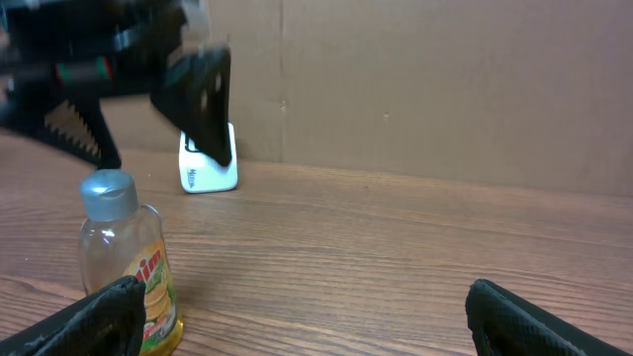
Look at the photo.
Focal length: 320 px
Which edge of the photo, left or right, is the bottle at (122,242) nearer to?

left

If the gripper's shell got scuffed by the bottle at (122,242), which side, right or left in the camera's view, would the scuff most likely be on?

left

